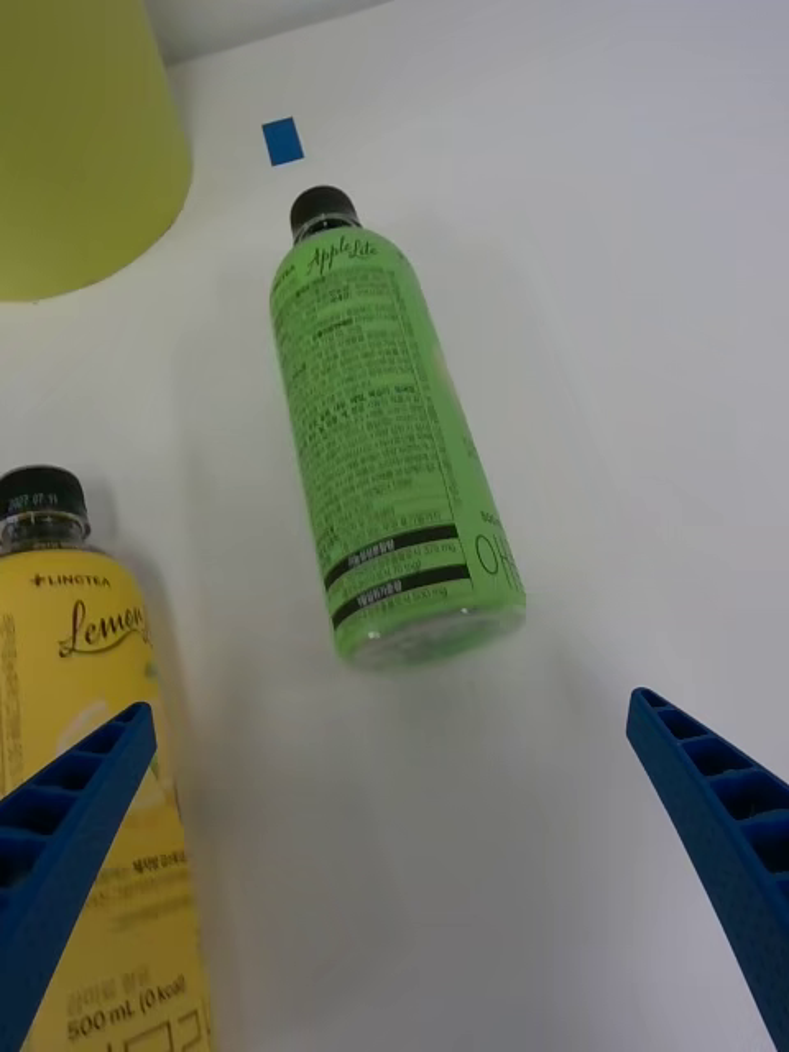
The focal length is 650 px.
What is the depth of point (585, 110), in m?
0.355
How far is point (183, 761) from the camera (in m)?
0.233
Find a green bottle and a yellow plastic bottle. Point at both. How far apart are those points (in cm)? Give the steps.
Green bottle: pixel (410, 538), depth ≈ 19.0 cm
Yellow plastic bottle: pixel (73, 636), depth ≈ 19.5 cm
Difference in the image plane ≈ 10.7 cm
Depth difference = 19.5 − 19.0 = 0.5 cm
Distance = √(difference in the image plane² + depth difference²) = √(10.7² + 0.5²) = 10.7 cm
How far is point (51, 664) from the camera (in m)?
0.189
